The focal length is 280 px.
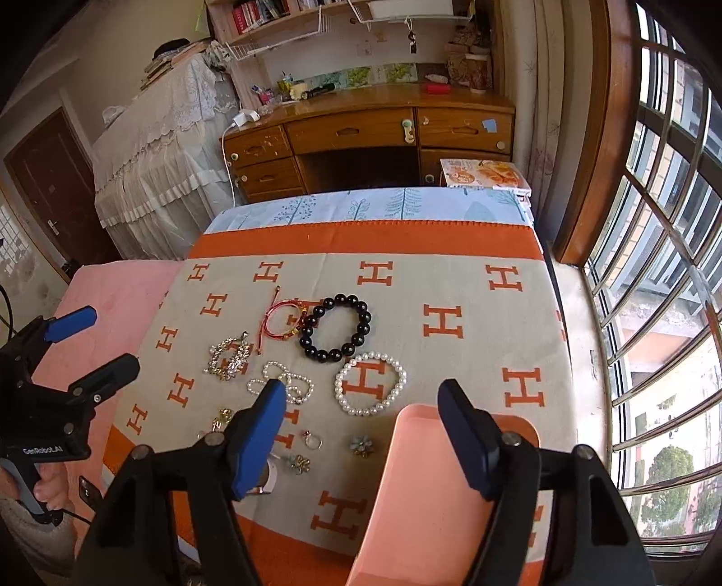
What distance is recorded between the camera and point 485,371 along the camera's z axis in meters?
0.267

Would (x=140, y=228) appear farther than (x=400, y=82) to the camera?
Yes

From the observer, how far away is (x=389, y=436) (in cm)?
25.0

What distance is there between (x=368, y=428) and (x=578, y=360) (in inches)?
25.43

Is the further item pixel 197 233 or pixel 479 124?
pixel 197 233

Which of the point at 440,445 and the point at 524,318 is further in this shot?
the point at 524,318

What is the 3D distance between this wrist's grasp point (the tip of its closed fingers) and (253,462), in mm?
67

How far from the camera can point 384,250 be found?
1.294 feet

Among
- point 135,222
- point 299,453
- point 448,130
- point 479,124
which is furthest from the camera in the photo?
point 135,222

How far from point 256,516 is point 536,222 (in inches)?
47.18

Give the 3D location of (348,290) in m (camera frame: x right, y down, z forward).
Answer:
(-0.019, -0.027, 0.365)

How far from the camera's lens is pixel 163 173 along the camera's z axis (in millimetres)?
1005

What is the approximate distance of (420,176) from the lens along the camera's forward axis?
37.20 inches

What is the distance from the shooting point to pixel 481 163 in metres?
0.694

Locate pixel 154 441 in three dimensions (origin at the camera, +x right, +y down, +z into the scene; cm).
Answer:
(-29.8, 18.8, 27.9)

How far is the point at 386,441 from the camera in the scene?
0.812 ft

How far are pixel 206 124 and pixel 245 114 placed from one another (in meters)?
0.220

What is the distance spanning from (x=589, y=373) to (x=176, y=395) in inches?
35.24

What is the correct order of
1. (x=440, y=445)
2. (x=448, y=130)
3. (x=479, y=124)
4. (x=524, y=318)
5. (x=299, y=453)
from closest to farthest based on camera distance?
(x=440, y=445) → (x=299, y=453) → (x=524, y=318) → (x=479, y=124) → (x=448, y=130)

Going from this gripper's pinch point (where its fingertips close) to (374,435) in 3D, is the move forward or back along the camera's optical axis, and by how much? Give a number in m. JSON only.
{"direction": "forward", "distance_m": 0.124}

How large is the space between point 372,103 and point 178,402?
0.984 meters

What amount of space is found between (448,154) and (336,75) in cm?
81.7

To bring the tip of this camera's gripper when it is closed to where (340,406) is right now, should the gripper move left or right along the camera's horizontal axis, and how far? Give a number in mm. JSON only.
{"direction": "left", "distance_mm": 24}

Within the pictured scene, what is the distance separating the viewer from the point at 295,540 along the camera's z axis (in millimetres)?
197

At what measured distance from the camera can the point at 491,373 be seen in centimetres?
26.5

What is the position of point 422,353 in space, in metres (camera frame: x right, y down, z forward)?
(0.065, 0.047, 0.294)

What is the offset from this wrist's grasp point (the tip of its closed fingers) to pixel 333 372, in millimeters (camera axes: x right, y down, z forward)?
(-33, 33, 172)
